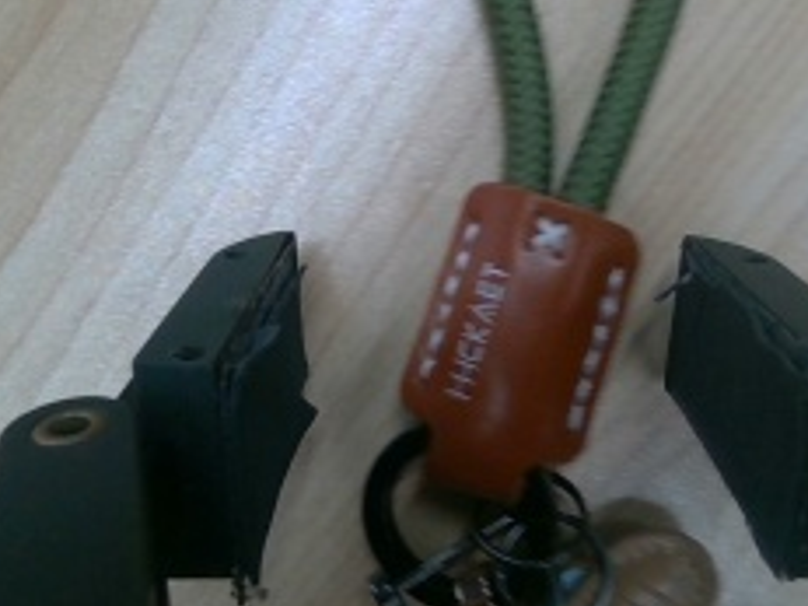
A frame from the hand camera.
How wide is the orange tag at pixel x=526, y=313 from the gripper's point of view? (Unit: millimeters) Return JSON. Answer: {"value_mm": 25}
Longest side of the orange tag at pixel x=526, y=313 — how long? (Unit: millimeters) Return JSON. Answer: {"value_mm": 42}
